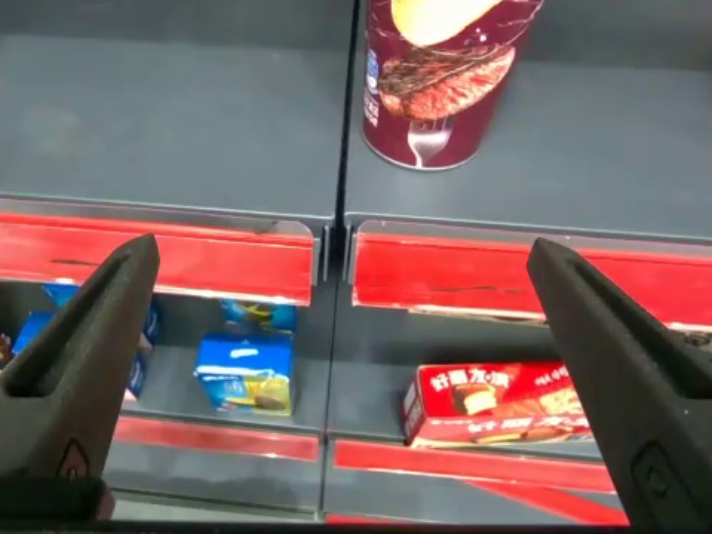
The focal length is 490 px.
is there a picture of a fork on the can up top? Yes, near its bottom.
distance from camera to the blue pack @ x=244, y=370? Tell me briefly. 47.1 centimeters.
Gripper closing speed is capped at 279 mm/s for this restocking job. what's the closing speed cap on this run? The closing speed is capped at 279 mm/s.
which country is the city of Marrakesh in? Marrakesh is in Morocco.
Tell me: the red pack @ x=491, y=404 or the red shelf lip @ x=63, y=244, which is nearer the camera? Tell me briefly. The red shelf lip is closer to the camera.
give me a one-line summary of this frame A gripper's two dark fingers reach toward gray store shelves with red front strips, holding a few packaged snacks.
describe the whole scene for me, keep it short Gray shelves with red front edges fill the view, and much of the shelf space is empty. A dark red can with a meat picture stands on the upper shelf, while blue packs and a red box sit on the lower one. Two dark gripper fingers come in from the left and right.
